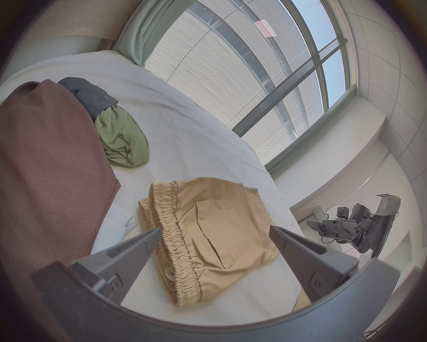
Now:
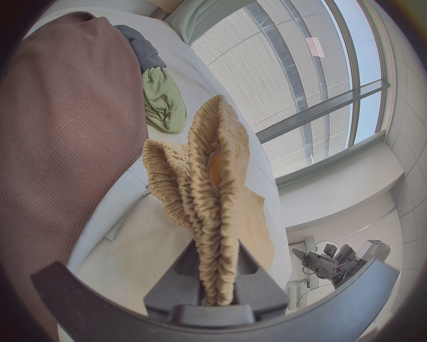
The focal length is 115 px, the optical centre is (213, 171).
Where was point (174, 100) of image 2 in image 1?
[131, 135]
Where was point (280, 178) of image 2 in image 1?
[270, 163]
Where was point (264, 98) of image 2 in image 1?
[230, 92]
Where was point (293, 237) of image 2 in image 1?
[301, 214]
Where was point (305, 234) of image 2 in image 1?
[311, 207]
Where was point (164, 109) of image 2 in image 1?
[124, 147]
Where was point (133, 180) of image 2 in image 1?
[113, 223]
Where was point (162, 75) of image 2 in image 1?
[113, 115]
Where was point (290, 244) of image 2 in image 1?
[300, 221]
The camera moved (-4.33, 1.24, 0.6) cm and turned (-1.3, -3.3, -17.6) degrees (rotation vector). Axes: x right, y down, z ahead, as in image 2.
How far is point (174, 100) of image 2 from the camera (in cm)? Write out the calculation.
Same point in image 1: (131, 135)
Lens distortion: too large to triangulate
Depth ≈ 17.3 cm
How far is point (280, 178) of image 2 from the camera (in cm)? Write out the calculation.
Same point in image 1: (270, 163)
Lens distortion: too large to triangulate
Depth ≈ 186.3 cm
